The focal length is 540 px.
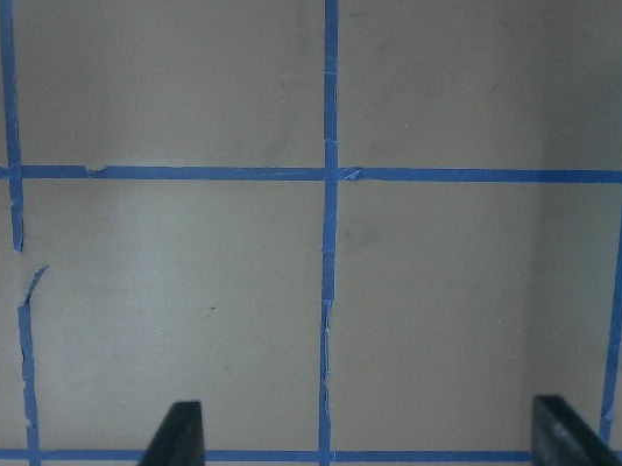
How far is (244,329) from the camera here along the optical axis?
0.45m

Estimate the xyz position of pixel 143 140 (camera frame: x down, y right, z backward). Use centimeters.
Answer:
(-7.2, -12.9, -41.9)

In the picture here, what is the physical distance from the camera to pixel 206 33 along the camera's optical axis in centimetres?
40.2

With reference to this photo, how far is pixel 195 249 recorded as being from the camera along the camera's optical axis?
43.6cm

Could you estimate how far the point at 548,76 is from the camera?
40.3 centimetres

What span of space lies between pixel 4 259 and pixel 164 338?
0.14 meters

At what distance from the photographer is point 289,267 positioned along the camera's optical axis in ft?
1.43

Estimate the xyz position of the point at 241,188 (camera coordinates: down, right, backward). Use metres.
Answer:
(-0.035, -0.055, -0.425)

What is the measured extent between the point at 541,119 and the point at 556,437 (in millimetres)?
334

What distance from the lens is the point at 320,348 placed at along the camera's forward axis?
450 mm

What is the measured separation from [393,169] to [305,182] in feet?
0.23

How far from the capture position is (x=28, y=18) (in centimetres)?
40.3

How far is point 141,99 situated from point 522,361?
14.69 inches

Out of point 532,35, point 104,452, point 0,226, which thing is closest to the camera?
point 532,35

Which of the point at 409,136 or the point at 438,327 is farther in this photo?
the point at 438,327

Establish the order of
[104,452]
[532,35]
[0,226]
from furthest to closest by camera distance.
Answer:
[104,452] > [0,226] > [532,35]

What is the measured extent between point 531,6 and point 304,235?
0.25m

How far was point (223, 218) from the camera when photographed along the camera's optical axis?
43.0 cm

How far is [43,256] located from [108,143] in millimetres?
107

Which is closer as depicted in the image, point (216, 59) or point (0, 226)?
point (216, 59)

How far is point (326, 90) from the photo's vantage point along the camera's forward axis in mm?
409

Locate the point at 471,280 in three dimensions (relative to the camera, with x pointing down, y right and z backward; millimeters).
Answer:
(38, 130, -436)

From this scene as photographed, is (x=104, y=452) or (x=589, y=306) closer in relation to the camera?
(x=589, y=306)
